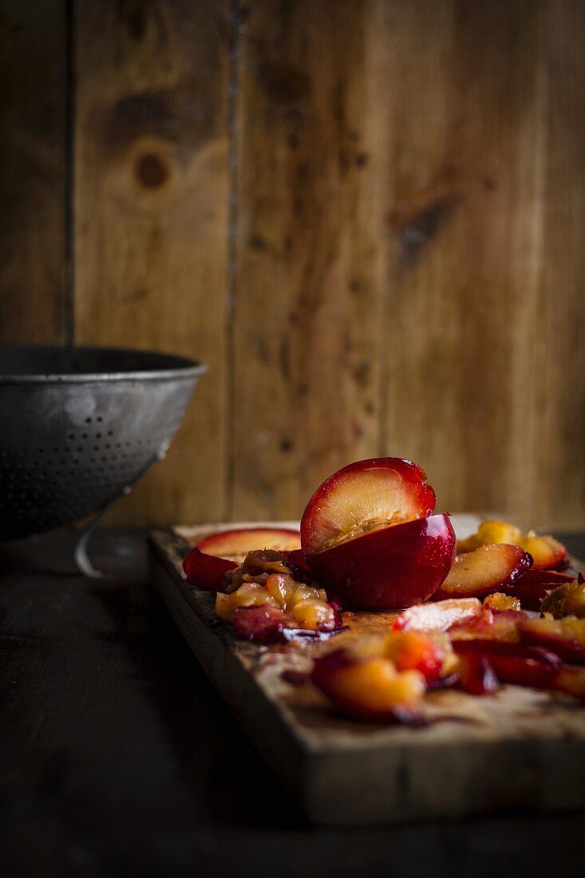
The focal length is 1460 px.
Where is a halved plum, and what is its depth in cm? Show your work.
Position in the image: (389, 563)
Endpoints: (322, 580), (454, 547)
Apparent span = sqrt((454 - 322)^2 + (580 - 547)^2) = 136 px
True span: about 5.1 cm
Depth = focal length * true span / apparent span = 1460 * 5.1 / 136 = 54.7 cm
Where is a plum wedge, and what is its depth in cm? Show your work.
Position in the image: (369, 687)
Endpoints: (314, 669), (420, 704)
Apparent span = sqrt((420 - 314)^2 + (704 - 669)^2) = 112 px
True span: about 3.5 cm
Depth = focal length * true span / apparent span = 1460 * 3.5 / 112 = 45.6 cm
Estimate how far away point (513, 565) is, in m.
0.573
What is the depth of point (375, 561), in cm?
54.2
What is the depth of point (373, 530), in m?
0.550
